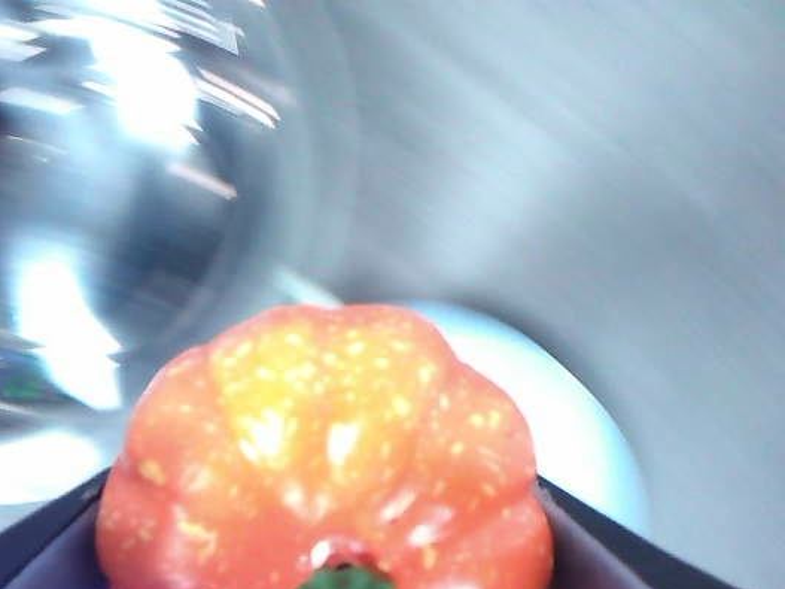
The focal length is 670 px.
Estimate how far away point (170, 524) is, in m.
0.091
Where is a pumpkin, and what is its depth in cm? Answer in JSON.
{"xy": [325, 492], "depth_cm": 8.8}
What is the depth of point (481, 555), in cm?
9.4
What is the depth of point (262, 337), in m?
0.100
